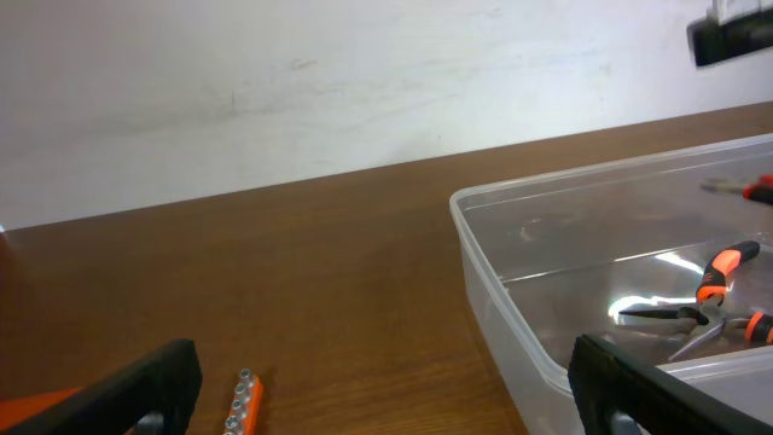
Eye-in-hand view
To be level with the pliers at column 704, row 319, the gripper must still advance 150 millimeters.
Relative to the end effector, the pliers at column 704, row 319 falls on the right.
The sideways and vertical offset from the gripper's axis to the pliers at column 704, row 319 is 230 millimeters to the right and 117 millimeters down.
